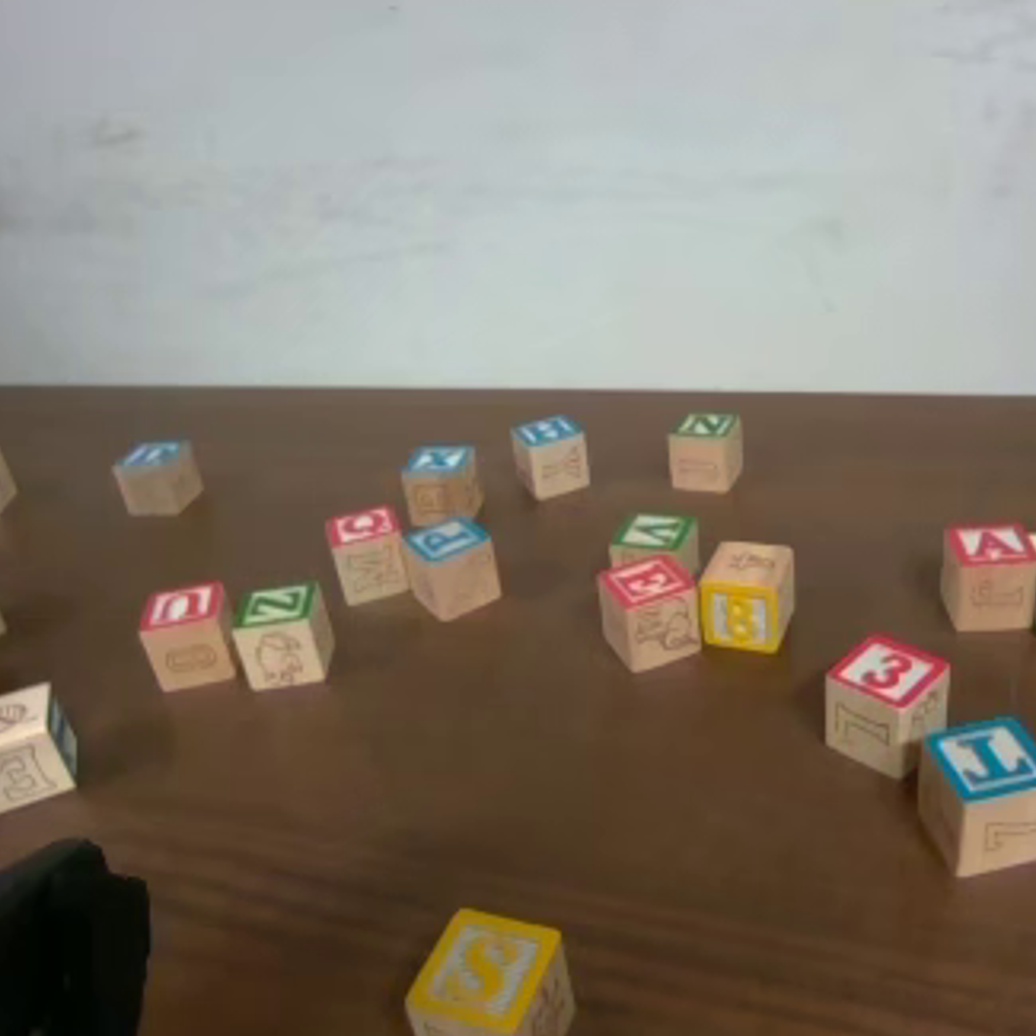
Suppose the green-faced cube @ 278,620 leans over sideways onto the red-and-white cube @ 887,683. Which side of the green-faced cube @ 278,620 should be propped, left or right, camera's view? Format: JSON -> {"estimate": "right"}
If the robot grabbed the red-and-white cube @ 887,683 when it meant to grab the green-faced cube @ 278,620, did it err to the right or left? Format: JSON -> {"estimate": "right"}
